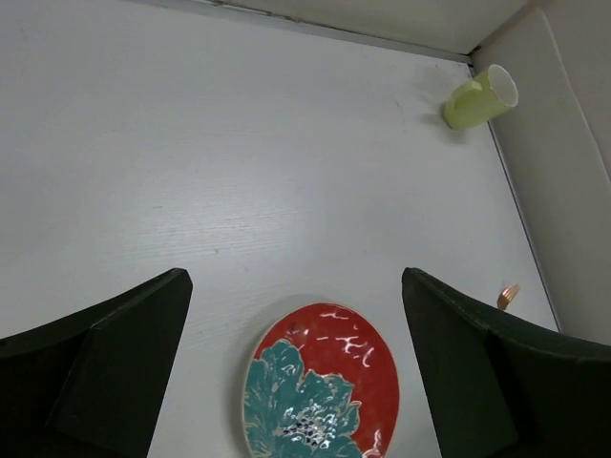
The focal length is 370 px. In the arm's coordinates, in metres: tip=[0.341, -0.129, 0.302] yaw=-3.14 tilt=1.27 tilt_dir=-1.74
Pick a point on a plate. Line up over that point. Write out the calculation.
Plate: at (321, 390)
Going straight down, the gripper lands at: (171, 330)
Offset right in the picture ≈ 0.180 m
Offset up in the picture ≈ -0.064 m
Picture right, in the arm's axes = (cos(yaw), sin(yaw)) = (cos(-3.14), sin(-3.14)) = (-1.000, -0.002)
Picture up, in the arm's axes = (-sin(yaw), cos(yaw)) = (0.002, -1.000)
Move = offset right × picture right + offset up × picture up = 0.180 × (-1.000, -0.002) + (-0.064) × (0.002, -1.000) = (-0.180, 0.064) m
New position = tip + move = (0.341, -0.129) + (-0.180, 0.064) = (0.161, -0.065) m
Length of the move = √((-0.180)² + 0.064²) = 0.191 m
Already lined up (within 0.02 m)? 0.191 ≥ 0.02, so no
